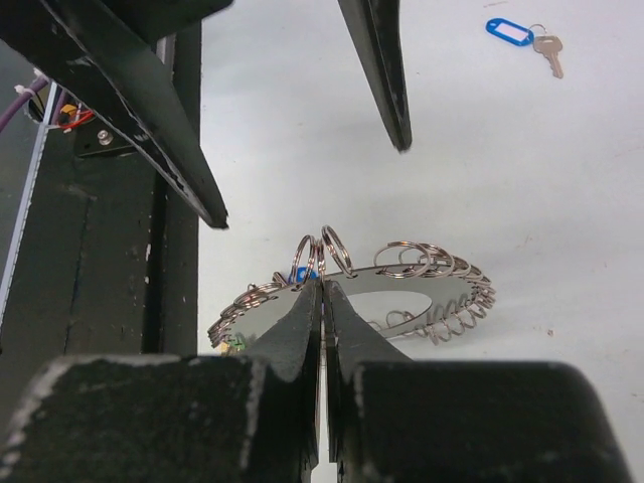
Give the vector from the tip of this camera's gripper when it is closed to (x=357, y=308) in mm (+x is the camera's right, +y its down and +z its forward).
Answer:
(24, 30, 135)

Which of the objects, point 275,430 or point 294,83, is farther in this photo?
point 294,83

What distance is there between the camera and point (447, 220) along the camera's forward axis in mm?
306

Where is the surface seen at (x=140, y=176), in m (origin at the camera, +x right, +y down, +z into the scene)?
(-0.169, -0.061, 0.354)

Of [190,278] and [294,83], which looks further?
[294,83]

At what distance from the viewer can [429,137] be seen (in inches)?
13.42

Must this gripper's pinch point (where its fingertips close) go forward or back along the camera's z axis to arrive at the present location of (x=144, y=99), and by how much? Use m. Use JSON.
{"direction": "back", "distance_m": 0.030}

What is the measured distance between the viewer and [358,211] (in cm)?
31.9

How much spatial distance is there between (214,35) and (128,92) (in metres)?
0.372

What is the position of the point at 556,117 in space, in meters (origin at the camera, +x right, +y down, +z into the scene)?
(0.198, -0.109, 0.335)

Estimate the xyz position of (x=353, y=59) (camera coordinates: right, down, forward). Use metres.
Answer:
(0.027, -0.183, 0.390)

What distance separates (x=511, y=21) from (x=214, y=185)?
38.5 cm

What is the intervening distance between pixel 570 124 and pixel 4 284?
493mm

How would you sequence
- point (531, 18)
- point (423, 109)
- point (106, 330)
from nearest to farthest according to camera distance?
point (106, 330), point (423, 109), point (531, 18)

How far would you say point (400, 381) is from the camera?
0.109 ft

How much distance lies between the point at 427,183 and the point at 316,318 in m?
0.244

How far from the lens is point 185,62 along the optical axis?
41.8 centimetres

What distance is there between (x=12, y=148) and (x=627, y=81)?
58.3 cm

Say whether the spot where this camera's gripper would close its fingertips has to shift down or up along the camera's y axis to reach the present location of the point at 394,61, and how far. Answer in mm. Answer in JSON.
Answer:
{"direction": "up", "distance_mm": 74}

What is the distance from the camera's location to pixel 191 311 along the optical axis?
30.2cm

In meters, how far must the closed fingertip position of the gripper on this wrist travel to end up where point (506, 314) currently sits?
0.178

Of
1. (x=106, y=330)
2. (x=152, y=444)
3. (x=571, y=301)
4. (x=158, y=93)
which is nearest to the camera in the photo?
(x=152, y=444)

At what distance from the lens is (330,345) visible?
0.279 feet

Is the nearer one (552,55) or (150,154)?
(150,154)

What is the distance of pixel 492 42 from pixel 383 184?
0.633 feet

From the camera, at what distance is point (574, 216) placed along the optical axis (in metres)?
0.295

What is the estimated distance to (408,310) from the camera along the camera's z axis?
279mm
